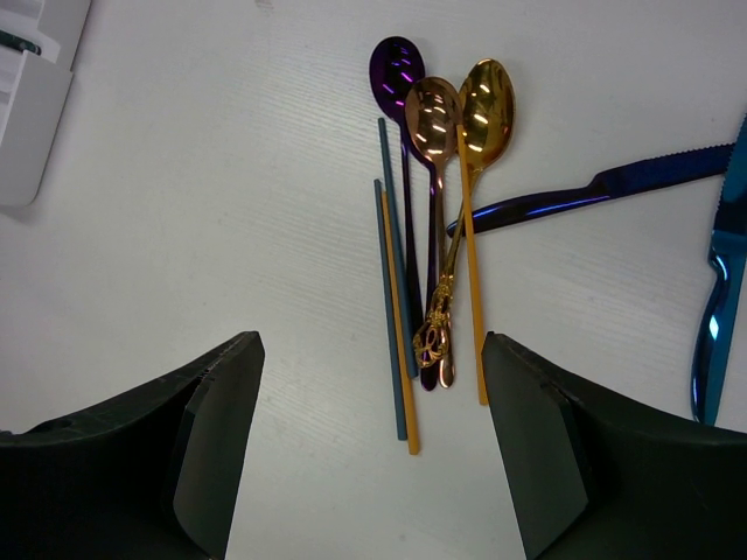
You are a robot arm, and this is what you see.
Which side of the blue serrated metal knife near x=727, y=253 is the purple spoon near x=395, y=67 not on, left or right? Right.
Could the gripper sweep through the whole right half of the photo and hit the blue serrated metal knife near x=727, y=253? Yes.
